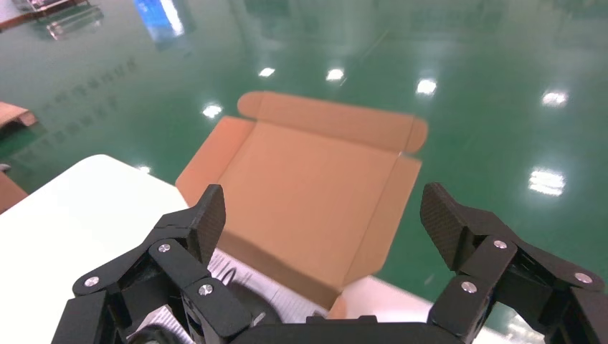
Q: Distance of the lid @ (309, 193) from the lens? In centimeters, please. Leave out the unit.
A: 40.8
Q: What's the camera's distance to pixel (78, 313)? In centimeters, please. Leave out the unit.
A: 7.6
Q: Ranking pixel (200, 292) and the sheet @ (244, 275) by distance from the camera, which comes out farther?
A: sheet @ (244, 275)
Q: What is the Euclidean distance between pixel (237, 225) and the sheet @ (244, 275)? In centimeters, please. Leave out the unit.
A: 7.6
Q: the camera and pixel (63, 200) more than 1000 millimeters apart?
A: no
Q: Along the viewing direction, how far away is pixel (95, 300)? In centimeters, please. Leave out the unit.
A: 8.0
